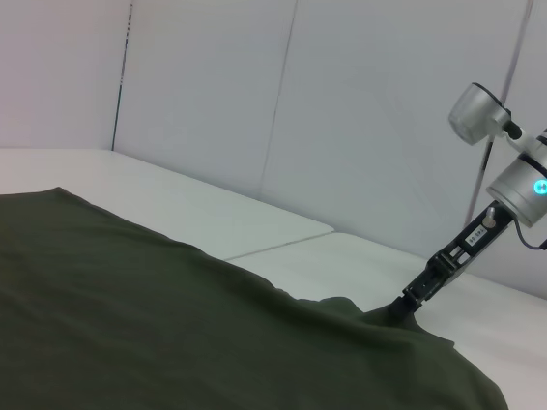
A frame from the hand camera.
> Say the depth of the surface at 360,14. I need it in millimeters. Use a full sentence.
The z-distance from the camera to the surface at 360,14 is 964 mm.
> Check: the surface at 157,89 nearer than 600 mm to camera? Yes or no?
no
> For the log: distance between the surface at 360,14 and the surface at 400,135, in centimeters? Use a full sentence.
In the real scene, the surface at 360,14 and the surface at 400,135 are separated by 20.9 cm, point to point.
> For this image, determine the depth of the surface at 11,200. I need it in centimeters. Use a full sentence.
Looking through the camera, the surface at 11,200 is about 76.7 cm away.
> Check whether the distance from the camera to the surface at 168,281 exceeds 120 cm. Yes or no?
no
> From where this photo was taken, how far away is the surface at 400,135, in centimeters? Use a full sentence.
From the lens, the surface at 400,135 is about 95.0 cm away.
